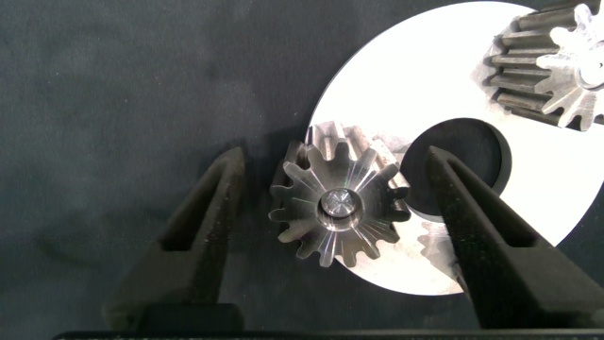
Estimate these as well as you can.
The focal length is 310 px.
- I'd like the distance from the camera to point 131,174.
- 14.4 cm
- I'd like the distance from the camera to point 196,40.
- 12.4 cm
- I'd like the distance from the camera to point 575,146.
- 13.3 cm
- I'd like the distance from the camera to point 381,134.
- 13.0 cm
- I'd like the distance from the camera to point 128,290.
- 6.9 cm
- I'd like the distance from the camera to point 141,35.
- 12.4 cm
